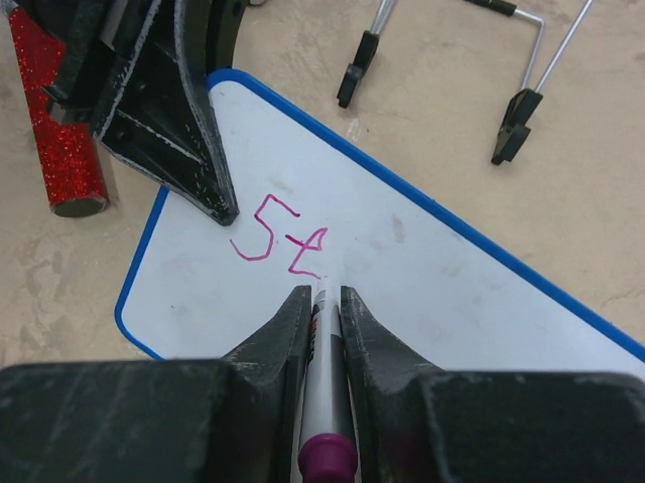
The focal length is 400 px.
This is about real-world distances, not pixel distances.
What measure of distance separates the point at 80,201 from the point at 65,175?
0.02m

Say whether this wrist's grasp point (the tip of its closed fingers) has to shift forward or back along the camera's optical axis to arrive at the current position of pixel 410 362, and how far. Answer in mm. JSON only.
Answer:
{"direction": "back", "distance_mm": 65}

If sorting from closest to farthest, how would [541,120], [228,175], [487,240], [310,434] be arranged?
[310,434] → [487,240] → [228,175] → [541,120]

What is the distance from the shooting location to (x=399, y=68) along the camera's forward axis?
380 mm

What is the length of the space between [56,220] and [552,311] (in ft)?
1.23

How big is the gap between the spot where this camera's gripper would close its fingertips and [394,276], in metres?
0.07

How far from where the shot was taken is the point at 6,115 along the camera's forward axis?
35.6 cm

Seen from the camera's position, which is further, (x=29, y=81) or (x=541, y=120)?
(x=541, y=120)

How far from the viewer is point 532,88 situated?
1.239ft

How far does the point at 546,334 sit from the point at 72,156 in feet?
1.17

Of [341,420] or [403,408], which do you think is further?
[341,420]

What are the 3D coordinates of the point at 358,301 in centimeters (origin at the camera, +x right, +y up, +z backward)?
(1.0, -1.8, -13.7)

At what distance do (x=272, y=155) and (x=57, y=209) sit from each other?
0.688 ft

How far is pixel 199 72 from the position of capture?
196 millimetres

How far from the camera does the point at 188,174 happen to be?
215mm

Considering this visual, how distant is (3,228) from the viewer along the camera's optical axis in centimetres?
33.1

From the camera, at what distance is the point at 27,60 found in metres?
0.33

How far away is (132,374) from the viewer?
0.111 ft

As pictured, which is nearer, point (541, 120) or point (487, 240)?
point (487, 240)

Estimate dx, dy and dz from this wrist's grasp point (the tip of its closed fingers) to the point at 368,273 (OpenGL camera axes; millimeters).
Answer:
(22, 4, -68)

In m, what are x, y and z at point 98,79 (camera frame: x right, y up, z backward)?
(-0.115, 0.083, -0.194)

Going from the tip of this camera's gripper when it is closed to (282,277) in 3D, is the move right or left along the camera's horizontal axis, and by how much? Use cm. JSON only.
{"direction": "left", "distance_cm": 2.7}

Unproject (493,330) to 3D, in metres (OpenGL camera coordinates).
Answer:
(0.086, -0.044, -0.208)

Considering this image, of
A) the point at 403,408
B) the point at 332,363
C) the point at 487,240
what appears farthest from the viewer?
the point at 487,240

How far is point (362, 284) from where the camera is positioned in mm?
221

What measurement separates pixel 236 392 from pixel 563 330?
8.08 inches

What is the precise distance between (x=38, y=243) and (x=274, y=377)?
35.2 cm
